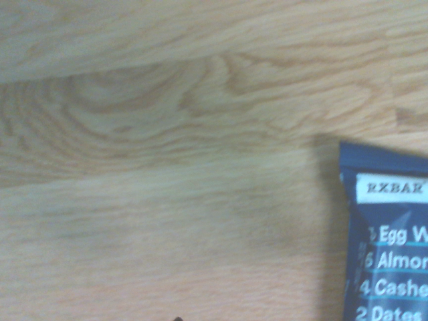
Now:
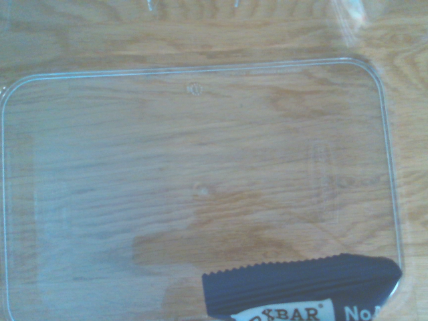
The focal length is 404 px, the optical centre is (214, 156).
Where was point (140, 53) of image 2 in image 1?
out of view
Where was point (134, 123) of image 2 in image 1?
out of view
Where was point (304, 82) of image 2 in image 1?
out of view
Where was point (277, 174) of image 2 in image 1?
out of view
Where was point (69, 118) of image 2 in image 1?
out of view
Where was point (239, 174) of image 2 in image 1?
out of view
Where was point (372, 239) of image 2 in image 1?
out of view
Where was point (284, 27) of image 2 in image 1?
out of view
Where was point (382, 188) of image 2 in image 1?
out of view
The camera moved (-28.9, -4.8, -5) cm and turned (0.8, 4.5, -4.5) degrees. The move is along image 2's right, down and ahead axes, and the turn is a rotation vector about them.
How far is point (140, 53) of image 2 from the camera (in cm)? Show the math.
Match in image 1: out of view, so can't triangulate
Depth ≈ 24.2 cm
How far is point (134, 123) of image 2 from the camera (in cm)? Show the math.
Match in image 1: out of view, so can't triangulate
Depth ≈ 23.8 cm
